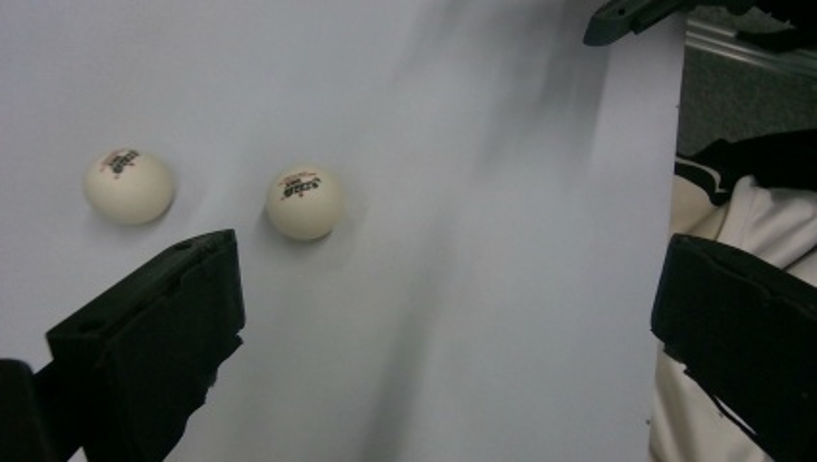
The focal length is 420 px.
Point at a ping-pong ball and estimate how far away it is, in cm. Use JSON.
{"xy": [128, 178], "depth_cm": 20.5}
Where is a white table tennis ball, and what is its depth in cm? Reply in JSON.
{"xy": [305, 197], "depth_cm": 20.4}
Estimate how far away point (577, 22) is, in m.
0.296
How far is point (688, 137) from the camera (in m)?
0.978
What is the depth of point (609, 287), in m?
0.236
